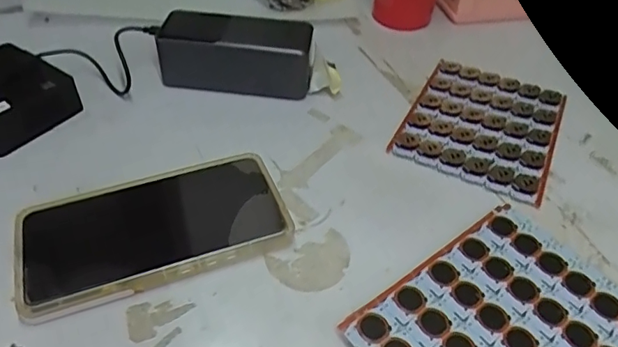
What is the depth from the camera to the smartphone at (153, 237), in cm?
32.8
